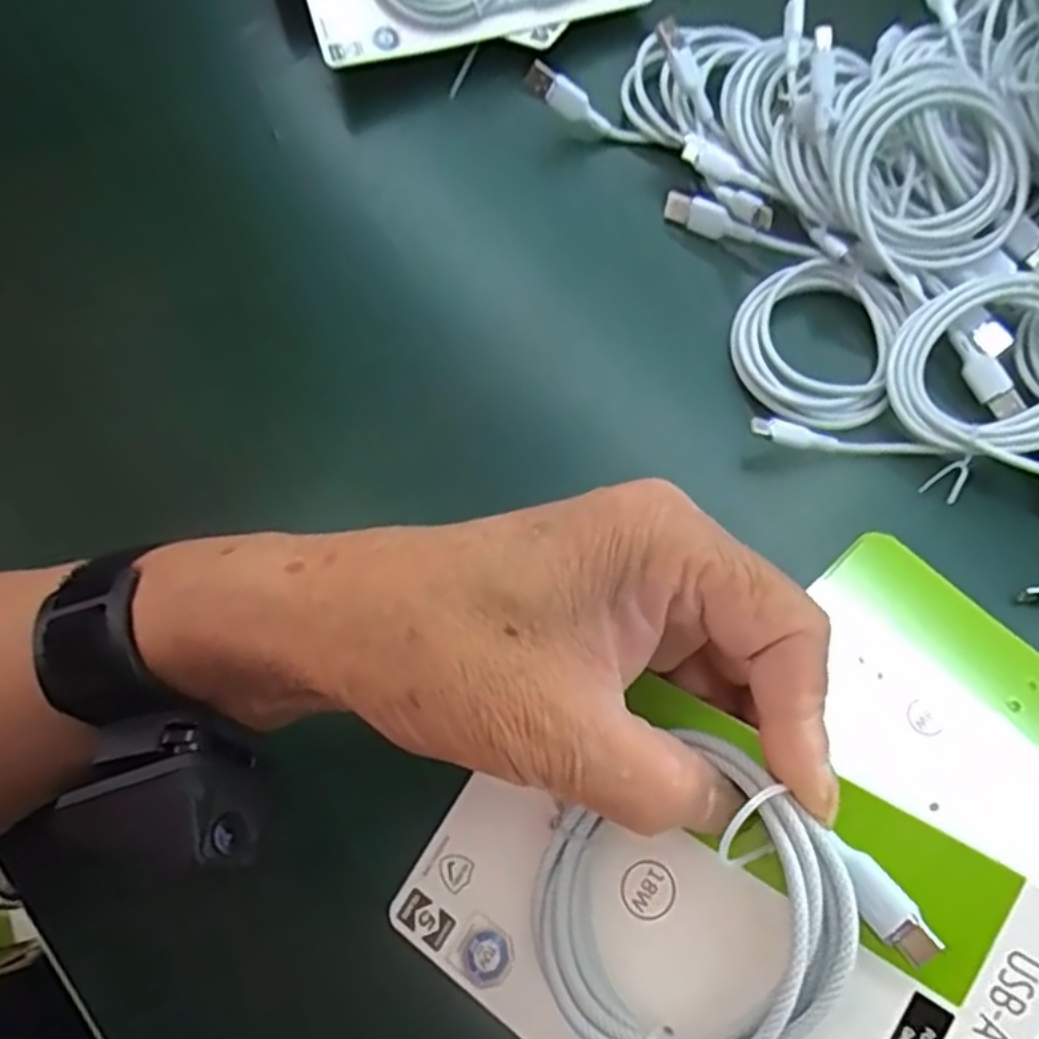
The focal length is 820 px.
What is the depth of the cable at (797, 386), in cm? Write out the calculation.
Endpoints: (733, 317), (905, 317)
Actual span ≈ 7.6 cm
Span in pixels = 905 − 733 = 172 px
Depth = focal length × actual span / span in pixels = 820 × 7.6 / 172 = 36.2 cm
